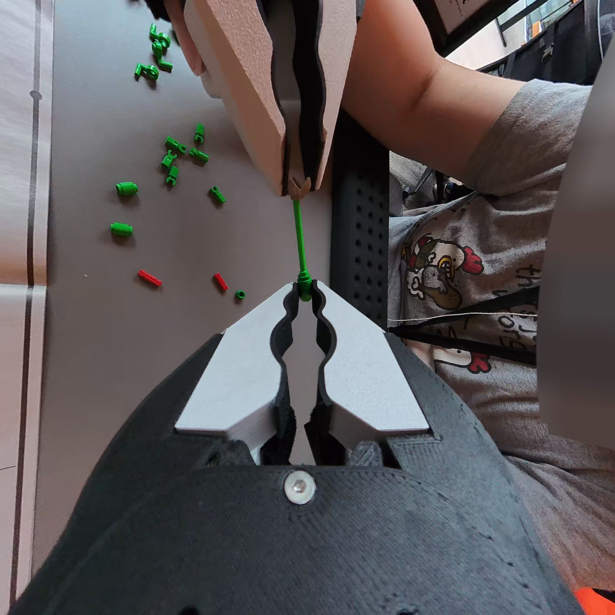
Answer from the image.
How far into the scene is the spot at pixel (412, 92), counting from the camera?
Approximately 279 millimetres.
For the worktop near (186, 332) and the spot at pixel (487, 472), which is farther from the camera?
The worktop near (186, 332).
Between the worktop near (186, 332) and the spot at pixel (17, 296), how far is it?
Approximately 92 millimetres.
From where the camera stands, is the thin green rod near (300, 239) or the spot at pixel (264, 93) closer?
The spot at pixel (264, 93).
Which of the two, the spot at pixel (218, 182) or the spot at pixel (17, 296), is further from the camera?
The spot at pixel (218, 182).
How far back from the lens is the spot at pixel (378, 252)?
Approximately 337 millimetres.
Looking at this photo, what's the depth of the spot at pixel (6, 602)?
Approximately 137 millimetres.
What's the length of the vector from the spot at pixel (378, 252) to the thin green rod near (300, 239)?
Approximately 228 millimetres.
